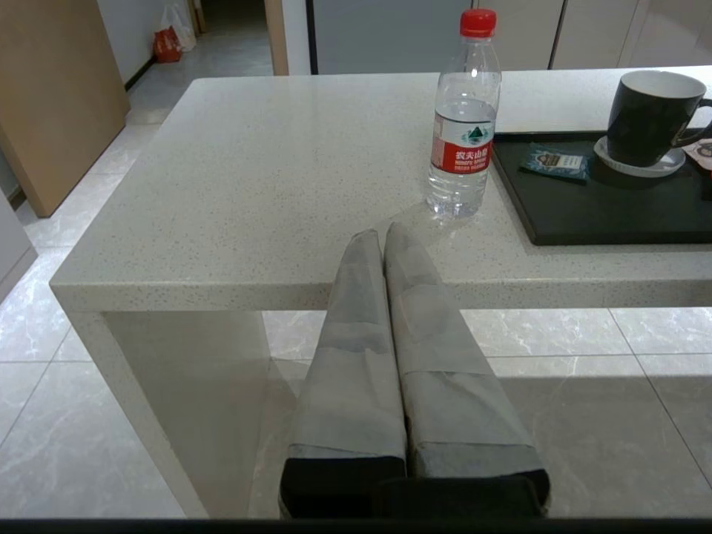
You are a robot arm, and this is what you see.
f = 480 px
Determine the distance from the point at <211, 380> to the bottle located at <464, 126>. [centimeters]
That's roughly 63.3 cm.
Order the point at <555, 97> and the bottle located at <464, 126> by distance to the camera: which is closest?
It looks like the bottle located at <464, 126> is nearer.
Between the point at <139, 278> and the point at <211, 380>, what's closest to the camera?
the point at <139, 278>
From this vantage point, how far off is the point at <295, 327> in centimeters?
Looks like 158.8 cm.
